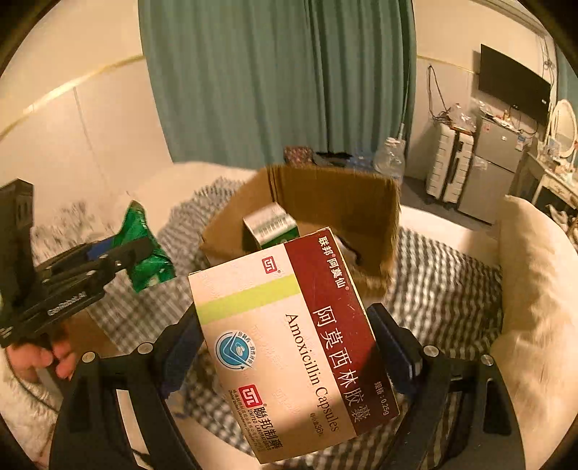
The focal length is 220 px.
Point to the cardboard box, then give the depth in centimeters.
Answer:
(343, 203), 42.8 centimeters

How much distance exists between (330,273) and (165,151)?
3.310 ft

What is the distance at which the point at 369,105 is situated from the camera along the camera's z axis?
5.444 feet

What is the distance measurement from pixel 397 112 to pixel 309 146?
0.95 metres

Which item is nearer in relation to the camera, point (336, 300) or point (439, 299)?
point (336, 300)

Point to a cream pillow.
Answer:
[531, 271]

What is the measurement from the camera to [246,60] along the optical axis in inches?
39.61

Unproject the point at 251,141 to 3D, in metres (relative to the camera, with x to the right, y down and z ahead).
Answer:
(-0.245, -0.663, 1.353)

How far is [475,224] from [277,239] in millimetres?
1732

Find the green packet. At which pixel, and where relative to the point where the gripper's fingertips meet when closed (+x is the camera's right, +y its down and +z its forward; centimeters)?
(145, 264), offset (-12.4, -1.8, 3.2)

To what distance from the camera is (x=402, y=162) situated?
54.47 inches

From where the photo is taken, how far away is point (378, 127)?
1.75 m

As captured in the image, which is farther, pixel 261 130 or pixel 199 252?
pixel 261 130

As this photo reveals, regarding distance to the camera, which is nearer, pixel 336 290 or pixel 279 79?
pixel 336 290

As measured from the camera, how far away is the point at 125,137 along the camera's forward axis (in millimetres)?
622

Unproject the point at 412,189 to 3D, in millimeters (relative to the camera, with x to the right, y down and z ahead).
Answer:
(1039, -443, 1641)

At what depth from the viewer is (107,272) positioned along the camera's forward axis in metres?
0.12

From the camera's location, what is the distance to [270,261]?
0.10 meters

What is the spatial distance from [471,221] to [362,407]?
187.9 cm

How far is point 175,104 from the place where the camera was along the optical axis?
0.80 m
